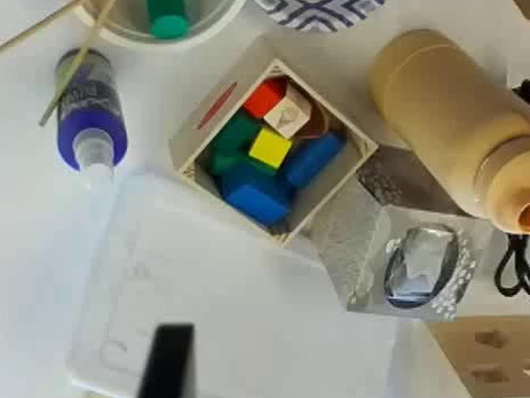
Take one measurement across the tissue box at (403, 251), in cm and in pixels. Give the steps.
True span ≈ 15.3 cm
Opposite edges: (337, 192), (459, 301)
Span in the image = √((459 - 337)² + (301 - 192)²) = 164 px
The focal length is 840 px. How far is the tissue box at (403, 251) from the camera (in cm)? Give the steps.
Depth = focal length · true span / span in the image = 840 · 15.3 / 164 = 78.4 cm
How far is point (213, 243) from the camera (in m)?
0.808
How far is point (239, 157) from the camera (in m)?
0.762
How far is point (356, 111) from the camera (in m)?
0.801
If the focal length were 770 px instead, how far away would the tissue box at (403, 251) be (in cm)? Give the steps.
Depth = focal length · true span / span in the image = 770 · 15.3 / 164 = 71.8 cm
